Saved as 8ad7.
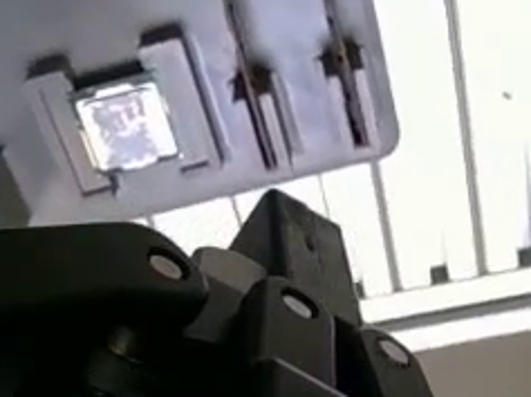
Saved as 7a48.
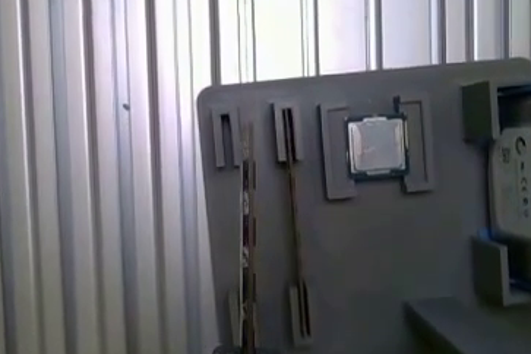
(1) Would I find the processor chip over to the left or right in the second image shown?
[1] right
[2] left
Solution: [1] right
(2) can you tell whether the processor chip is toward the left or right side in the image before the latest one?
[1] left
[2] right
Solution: [1] left
